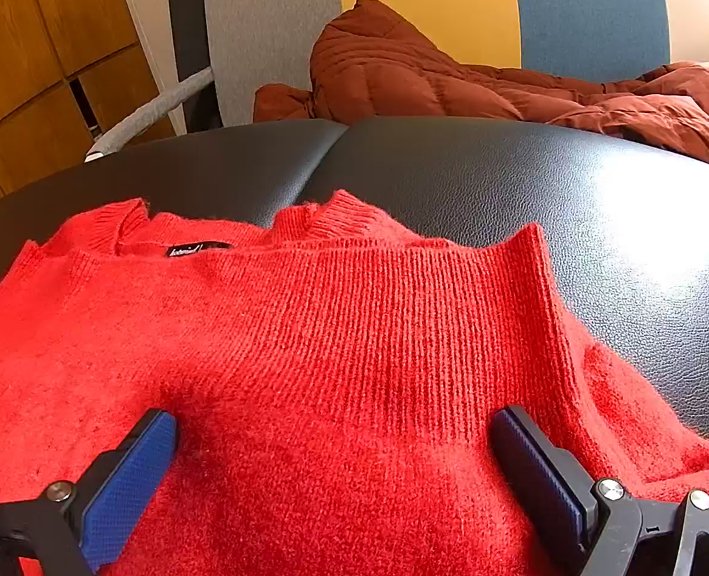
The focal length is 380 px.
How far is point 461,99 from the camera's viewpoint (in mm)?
414

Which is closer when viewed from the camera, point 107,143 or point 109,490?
point 109,490

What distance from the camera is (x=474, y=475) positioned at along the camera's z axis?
92 millimetres

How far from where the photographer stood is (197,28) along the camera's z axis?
81.8cm

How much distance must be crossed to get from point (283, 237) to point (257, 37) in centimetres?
83.5

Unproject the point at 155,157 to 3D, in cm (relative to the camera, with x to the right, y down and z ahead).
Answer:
(-22.8, -15.4, 37.0)

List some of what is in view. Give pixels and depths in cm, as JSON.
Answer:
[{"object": "table", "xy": [639, 239], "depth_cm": 17.4}, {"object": "rust-red quilted jacket", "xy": [457, 81], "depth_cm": 44.1}, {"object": "sweater", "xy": [335, 312], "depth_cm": 14.0}]

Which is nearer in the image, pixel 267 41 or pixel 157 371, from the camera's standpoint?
pixel 157 371

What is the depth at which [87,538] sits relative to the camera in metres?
0.05

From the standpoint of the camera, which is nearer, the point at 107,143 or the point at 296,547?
the point at 296,547

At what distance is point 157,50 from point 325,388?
5.019 feet

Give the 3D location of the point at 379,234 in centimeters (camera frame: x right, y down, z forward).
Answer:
(1.2, -2.5, 17.6)

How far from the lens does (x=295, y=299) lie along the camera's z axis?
5.82 inches

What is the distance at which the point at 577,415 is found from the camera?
9.8cm

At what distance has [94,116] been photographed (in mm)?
937

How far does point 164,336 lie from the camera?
14.1 centimetres

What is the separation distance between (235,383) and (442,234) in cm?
13.3

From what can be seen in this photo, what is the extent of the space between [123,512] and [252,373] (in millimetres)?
65
